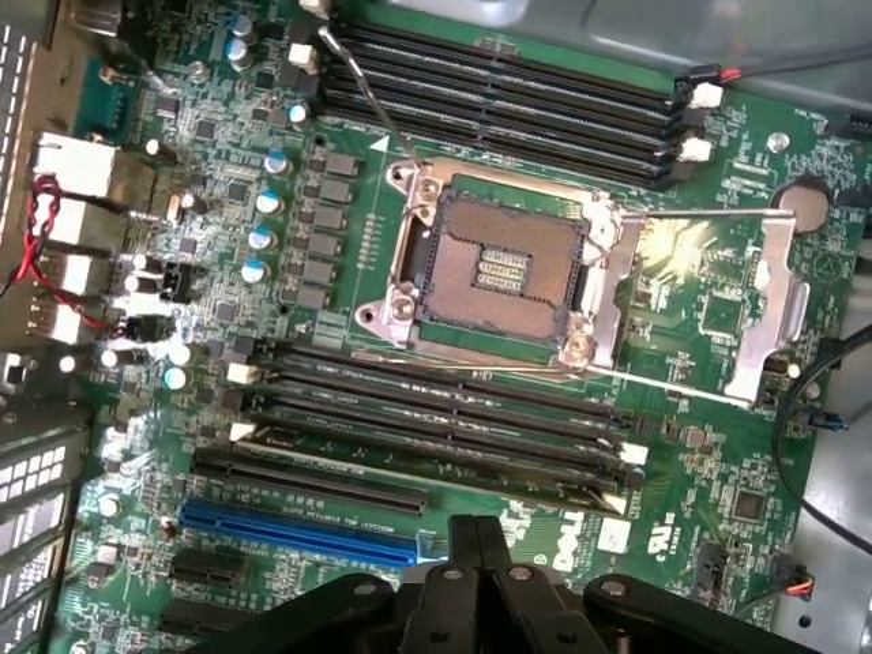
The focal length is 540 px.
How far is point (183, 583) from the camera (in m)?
0.21
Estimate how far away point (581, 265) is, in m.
0.21
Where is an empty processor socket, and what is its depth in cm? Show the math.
Pixel: (495, 266)
Endpoints: (431, 254), (578, 283)
Size in the image = √((578 - 431)² + (283 - 254)²) = 150 px
True size ≈ 5.9 cm
Distance from the camera = focal length · true size / size in the image = 540 · 5.9 / 150 = 21.2 cm
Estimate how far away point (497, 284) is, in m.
0.21
